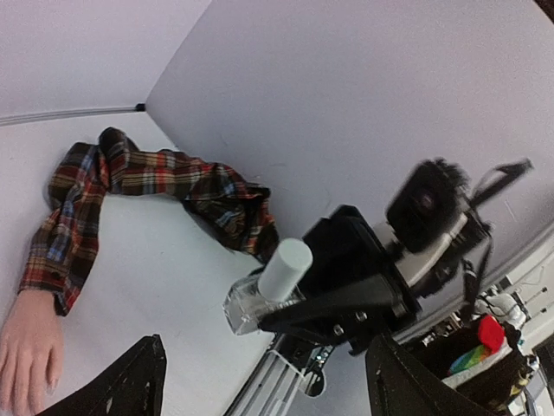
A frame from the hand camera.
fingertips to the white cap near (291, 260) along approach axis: 3.5 centimeters
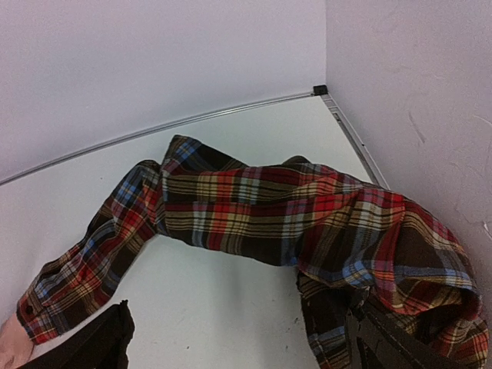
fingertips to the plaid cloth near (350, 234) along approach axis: 10.9 centimeters
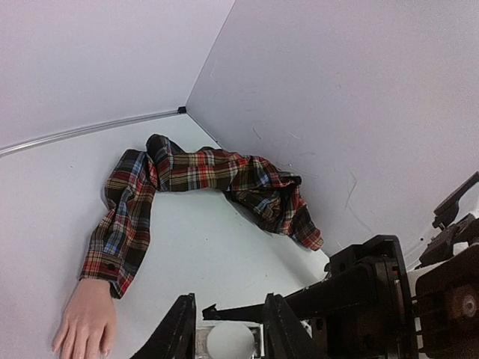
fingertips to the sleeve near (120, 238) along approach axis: 27.1 centimeters
